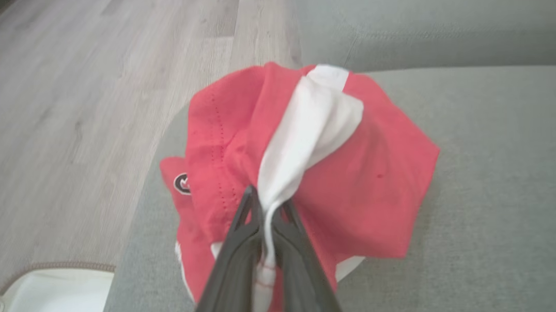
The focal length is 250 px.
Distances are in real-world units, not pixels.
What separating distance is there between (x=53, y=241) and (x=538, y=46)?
3.533 ft

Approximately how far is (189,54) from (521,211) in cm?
105.9

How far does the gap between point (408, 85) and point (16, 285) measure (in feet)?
2.23

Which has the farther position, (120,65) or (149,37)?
(149,37)

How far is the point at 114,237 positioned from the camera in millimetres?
573

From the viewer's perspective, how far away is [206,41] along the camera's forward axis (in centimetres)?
104.4

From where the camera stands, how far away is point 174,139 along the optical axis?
29.2 centimetres

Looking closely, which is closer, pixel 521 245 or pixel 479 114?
pixel 521 245

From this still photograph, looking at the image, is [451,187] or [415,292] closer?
[415,292]

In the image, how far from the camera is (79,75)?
963 millimetres

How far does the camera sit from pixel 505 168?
0.697 feet

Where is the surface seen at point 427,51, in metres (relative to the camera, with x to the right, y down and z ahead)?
(0.242, -0.171, 0.426)

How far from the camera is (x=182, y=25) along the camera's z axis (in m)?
1.13

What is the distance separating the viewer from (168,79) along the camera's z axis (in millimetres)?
912

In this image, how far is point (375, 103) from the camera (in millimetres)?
218

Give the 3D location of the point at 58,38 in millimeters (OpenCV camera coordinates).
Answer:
(-1057, -571, 1149)

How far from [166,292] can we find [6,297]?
1.466ft

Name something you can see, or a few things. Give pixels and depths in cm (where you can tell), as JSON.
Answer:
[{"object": "wooden floor", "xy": [64, 76], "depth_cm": 96.5}, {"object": "white container", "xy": [38, 303], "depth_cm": 40.0}, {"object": "garment", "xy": [373, 179]}]
